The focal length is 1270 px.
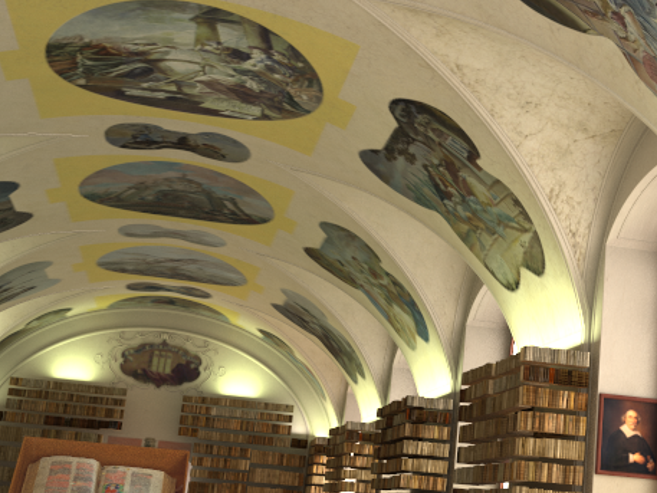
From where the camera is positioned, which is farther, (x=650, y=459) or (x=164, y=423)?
(x=164, y=423)

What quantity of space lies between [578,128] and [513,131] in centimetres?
80

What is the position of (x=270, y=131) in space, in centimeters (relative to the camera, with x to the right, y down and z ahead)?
(-90, -182, 2035)

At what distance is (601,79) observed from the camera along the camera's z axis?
41.7 feet

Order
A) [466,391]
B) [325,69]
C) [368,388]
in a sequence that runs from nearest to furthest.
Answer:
[325,69], [466,391], [368,388]

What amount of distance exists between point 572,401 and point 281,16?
5.98 metres

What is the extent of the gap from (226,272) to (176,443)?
9.29 metres

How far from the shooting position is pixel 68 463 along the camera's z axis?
9973 millimetres

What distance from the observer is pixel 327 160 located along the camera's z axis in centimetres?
2070

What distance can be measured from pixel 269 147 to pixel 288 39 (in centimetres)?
501

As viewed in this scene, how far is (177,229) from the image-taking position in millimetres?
29104

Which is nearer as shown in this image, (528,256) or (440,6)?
(440,6)

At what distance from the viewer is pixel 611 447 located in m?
15.7

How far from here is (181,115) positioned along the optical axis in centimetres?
2050

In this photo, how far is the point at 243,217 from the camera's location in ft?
87.5

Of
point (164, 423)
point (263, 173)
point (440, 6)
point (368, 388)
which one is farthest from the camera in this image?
point (164, 423)

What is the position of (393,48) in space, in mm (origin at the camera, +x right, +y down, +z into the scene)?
(779, -2394, 15326)

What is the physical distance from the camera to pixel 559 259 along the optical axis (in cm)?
1655

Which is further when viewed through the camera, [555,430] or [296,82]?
[296,82]

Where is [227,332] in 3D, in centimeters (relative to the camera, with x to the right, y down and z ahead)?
(-314, 272, 4123)

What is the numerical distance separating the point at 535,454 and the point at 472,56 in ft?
16.2

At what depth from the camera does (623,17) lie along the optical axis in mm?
11550

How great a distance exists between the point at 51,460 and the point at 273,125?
10702 millimetres
